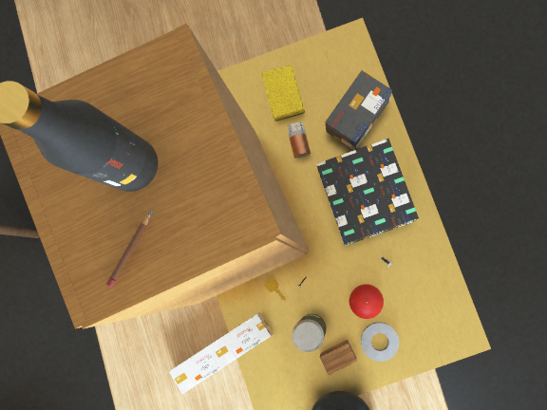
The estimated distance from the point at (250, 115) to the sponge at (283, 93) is 8.0 centimetres.
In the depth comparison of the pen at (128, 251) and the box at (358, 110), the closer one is the pen.
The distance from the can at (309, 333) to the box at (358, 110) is 40.3 centimetres.
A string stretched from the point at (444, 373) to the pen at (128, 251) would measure 155.5 centimetres.
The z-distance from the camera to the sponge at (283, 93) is 111.1 centimetres.
